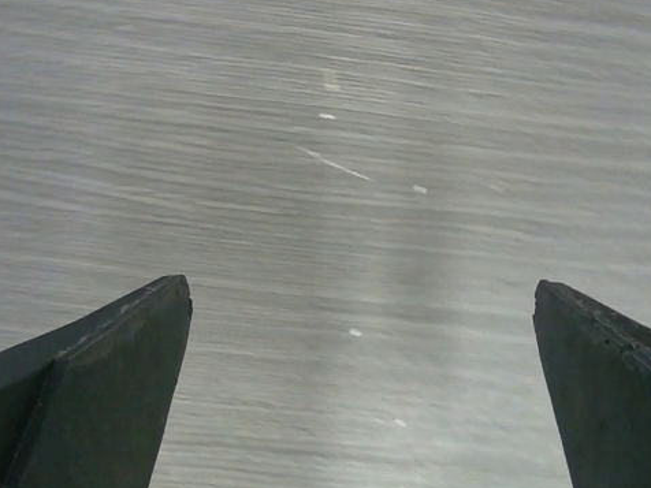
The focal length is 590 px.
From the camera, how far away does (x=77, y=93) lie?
283mm

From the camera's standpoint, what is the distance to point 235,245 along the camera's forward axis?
10.87 inches

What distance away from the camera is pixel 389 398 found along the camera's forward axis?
270 millimetres

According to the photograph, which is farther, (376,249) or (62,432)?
(376,249)

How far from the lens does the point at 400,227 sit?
0.275 meters

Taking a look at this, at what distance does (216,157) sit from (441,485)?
7.15 inches

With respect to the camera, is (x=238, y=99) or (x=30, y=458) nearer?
(x=30, y=458)

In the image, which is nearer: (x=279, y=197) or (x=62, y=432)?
(x=62, y=432)

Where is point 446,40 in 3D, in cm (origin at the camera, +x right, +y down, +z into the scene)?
(5.9, -9.9, 28.0)

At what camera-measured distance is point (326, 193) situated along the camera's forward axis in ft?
0.908

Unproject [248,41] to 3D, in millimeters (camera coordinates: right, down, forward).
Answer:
(-36, -97, 283)

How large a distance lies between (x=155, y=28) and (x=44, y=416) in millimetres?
238

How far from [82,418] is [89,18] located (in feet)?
0.792

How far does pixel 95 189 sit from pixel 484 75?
0.628 ft

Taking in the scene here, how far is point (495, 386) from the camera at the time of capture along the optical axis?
269mm

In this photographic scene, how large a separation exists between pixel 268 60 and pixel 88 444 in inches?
8.56

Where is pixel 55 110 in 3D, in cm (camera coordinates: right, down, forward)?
(-12.5, -6.3, 28.2)

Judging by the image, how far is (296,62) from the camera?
28.1 centimetres

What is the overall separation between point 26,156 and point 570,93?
259 mm

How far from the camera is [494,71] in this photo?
0.279m

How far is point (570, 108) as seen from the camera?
27.7cm
